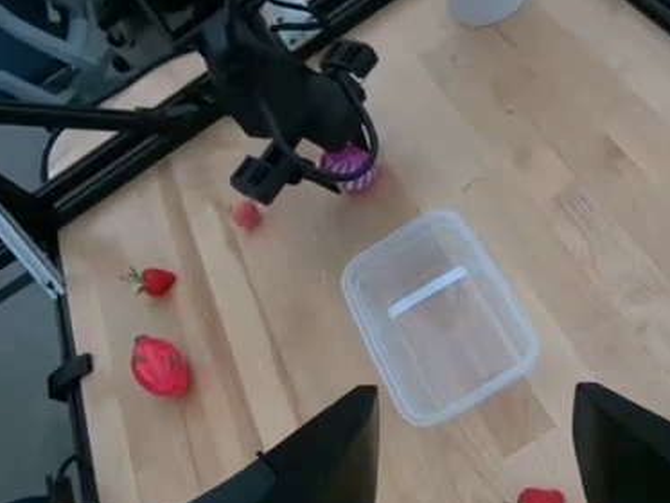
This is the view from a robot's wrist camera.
The bigger red strawberry @ <158, 365> is approximately 5.2cm in width.
